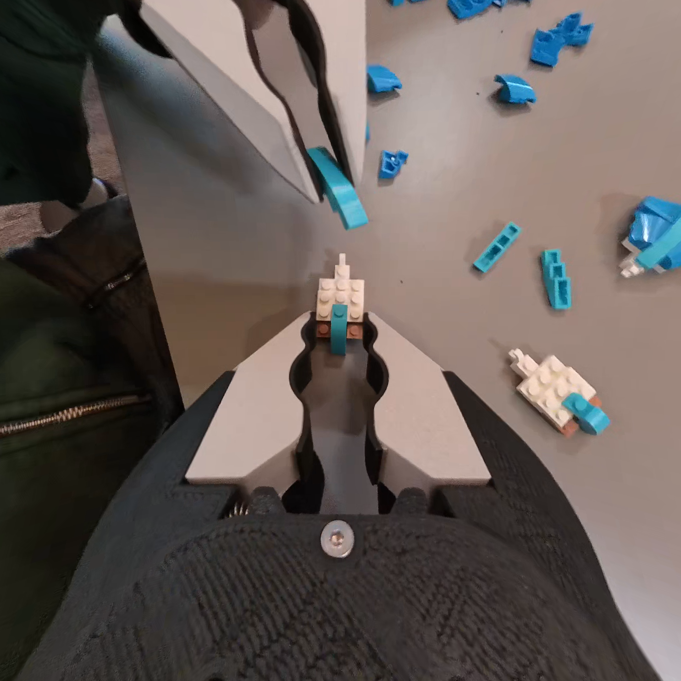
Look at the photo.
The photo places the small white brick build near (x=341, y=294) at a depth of 14.6 cm.
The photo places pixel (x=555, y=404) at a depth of 13.5 cm.
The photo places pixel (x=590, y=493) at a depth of 13.8 cm.
